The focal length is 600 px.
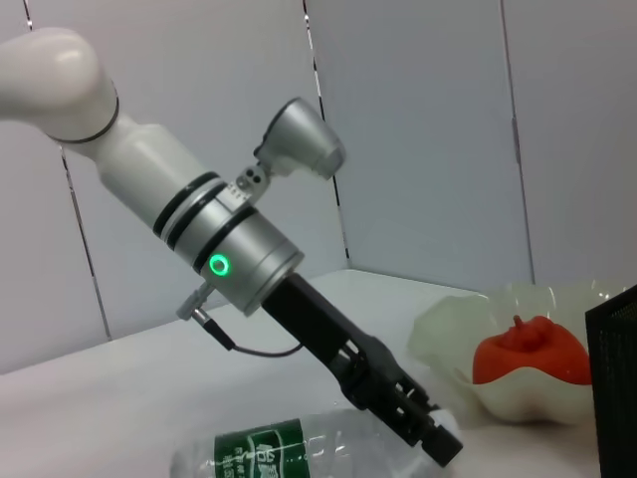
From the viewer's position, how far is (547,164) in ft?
2.103

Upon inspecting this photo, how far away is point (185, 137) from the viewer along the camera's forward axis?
2.895ft

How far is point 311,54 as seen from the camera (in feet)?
3.158

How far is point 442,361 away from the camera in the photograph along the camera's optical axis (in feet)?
1.605

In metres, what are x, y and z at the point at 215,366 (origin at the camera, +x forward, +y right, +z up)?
(0.686, -0.125, -0.144)

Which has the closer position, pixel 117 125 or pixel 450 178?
pixel 117 125

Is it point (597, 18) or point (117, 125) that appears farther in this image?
point (597, 18)

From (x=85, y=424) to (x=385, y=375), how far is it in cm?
35.7

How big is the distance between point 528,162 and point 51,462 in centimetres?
55.1

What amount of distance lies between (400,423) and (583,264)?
0.359 m

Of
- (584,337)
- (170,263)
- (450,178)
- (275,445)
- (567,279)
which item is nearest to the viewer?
(275,445)

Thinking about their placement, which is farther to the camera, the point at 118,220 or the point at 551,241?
the point at 118,220

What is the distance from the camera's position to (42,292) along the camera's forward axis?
81.5cm

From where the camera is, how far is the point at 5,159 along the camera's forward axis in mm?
774

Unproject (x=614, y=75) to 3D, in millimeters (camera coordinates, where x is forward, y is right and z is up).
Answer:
(553, 263, 150)

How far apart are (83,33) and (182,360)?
44.9 cm

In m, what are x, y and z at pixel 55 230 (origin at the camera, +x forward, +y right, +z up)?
(0.816, -0.362, 0.013)

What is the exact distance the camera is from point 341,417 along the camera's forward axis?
1.256 ft

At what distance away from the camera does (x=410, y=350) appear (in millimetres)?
508

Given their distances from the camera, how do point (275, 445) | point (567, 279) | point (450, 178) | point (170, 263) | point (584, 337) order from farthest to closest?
point (170, 263) > point (450, 178) > point (567, 279) > point (584, 337) > point (275, 445)

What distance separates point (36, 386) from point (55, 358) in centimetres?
11.2

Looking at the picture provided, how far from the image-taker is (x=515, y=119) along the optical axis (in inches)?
26.02

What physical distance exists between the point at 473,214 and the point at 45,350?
596mm
